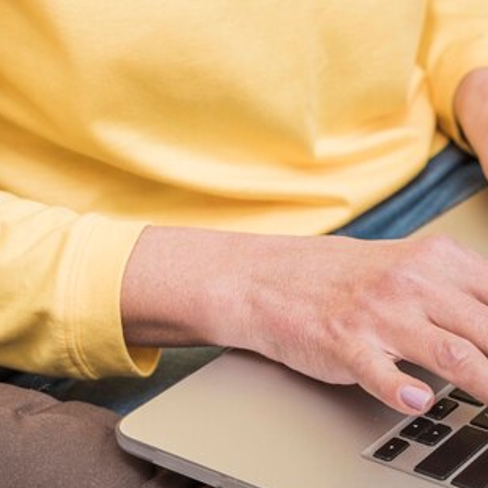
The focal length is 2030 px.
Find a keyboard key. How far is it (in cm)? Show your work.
Pixel: (454, 452)
Endpoints: (419, 473), (487, 432)
Span in the image = sqrt((487 - 419)**2 + (473 - 432)**2) = 79 px
True span ~ 3.8 cm
Depth = focal length * true span / span in the image = 2030 * 3.8 / 79 = 97.6 cm
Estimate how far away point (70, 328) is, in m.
1.012
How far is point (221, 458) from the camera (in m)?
0.969
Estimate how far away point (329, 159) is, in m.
1.135
